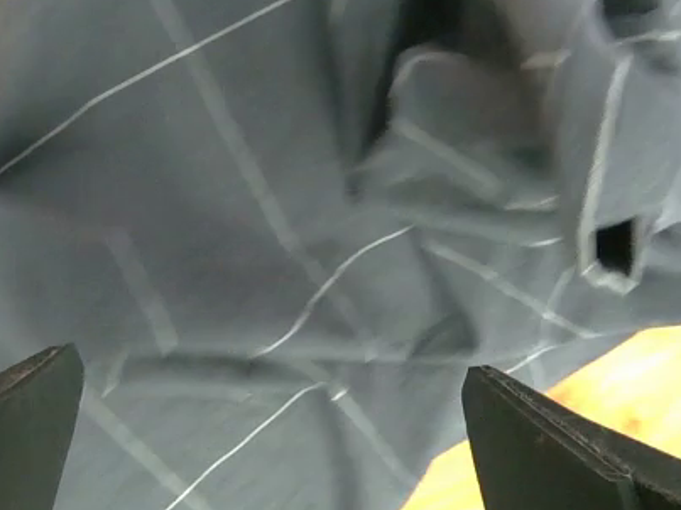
When the surface at (132,438) and the surface at (438,419) are compared by camera distance, the farther is the surface at (438,419).
The depth of the surface at (262,12) is 257 mm.
From the surface at (235,22) to the surface at (127,439) it is 160 mm.
Relative to the camera, the surface at (235,22) sits at a depth of 252 mm.
The surface at (127,439) and the surface at (443,206) differ in depth, and the closer of them is the surface at (127,439).
As far as I can tell, the surface at (164,446) is 233 mm from the camera.
The straight-line distance between the surface at (262,12) and the surface at (132,438) is 167 mm.
